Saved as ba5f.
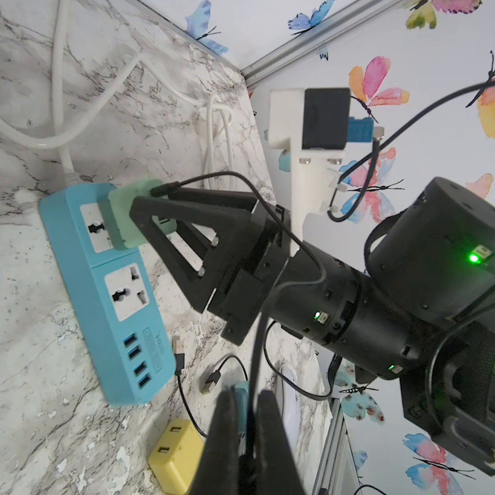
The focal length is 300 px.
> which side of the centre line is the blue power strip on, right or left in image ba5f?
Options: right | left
left
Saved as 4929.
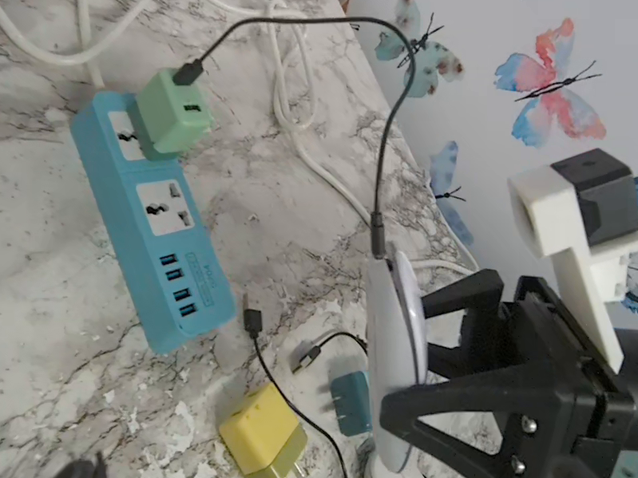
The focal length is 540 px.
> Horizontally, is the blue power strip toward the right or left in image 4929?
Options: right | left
left
